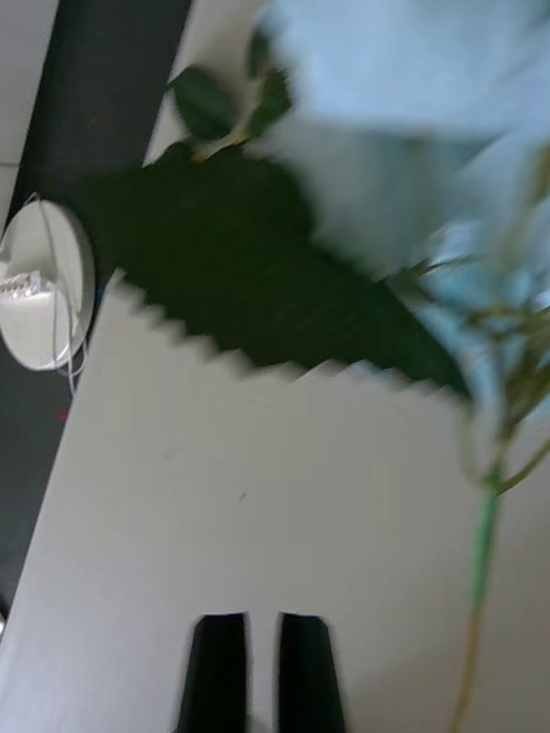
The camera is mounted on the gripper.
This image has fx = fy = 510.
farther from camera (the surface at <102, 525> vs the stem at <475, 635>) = The surface at <102, 525>.
